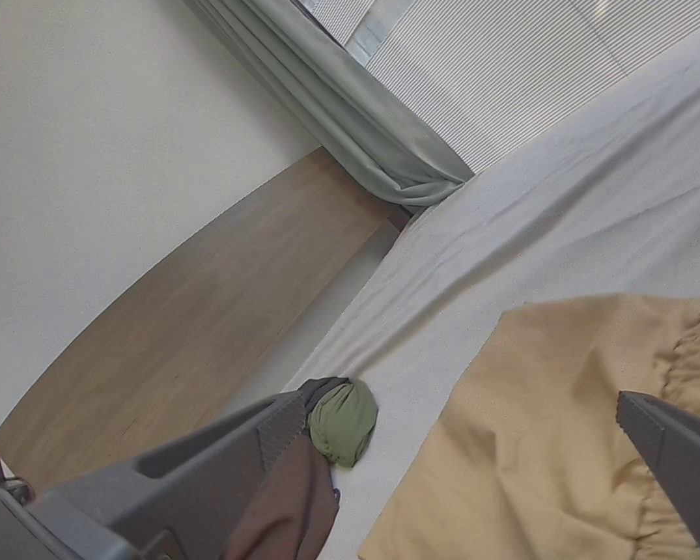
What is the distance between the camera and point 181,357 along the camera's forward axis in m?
0.896

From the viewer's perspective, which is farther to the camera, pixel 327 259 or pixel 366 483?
pixel 327 259

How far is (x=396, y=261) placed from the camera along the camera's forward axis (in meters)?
0.984

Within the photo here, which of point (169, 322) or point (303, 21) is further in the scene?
point (303, 21)

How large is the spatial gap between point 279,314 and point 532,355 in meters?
0.902

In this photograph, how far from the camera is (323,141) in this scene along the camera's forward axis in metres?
1.249

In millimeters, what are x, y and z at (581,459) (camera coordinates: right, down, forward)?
(95, 85, 119)

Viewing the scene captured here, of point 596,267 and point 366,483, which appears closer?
point 596,267

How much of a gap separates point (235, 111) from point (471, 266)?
3.878ft

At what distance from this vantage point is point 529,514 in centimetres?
11.9

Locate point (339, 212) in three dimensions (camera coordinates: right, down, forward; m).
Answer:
(-0.043, -0.242, 1.240)

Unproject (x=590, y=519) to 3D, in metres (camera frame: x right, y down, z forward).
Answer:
(0.082, 0.098, 0.095)

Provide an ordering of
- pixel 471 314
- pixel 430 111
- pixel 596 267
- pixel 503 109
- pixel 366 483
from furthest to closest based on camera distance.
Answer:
pixel 430 111 → pixel 503 109 → pixel 471 314 → pixel 366 483 → pixel 596 267

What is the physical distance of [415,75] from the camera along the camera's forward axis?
3.533ft

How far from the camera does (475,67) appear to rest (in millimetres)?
929

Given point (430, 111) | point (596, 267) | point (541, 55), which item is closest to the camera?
point (596, 267)

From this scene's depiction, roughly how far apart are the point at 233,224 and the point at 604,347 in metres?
1.076

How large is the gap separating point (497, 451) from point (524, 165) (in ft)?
2.438

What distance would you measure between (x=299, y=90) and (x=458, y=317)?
1103 mm

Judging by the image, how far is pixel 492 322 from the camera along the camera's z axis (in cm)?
35.5

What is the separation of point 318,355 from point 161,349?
0.417 m

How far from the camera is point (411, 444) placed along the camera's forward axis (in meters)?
0.327

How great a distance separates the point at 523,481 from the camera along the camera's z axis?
0.136 metres
